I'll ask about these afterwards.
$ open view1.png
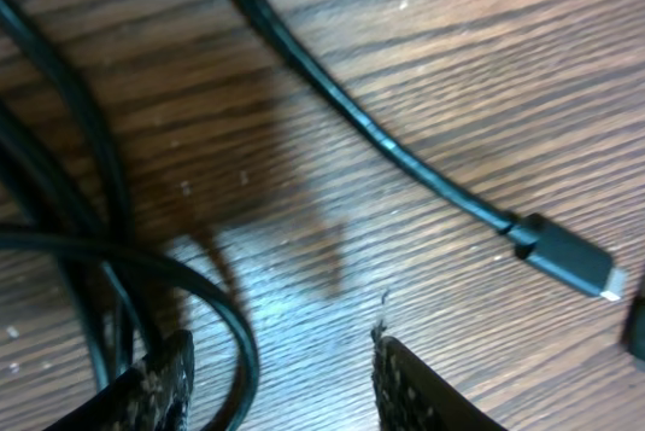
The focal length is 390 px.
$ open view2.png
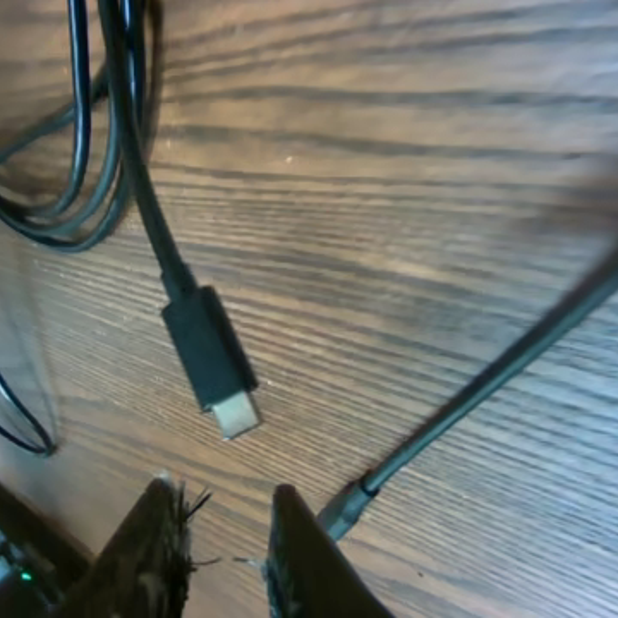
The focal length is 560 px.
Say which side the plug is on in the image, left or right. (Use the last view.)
left
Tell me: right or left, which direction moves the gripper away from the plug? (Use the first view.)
left
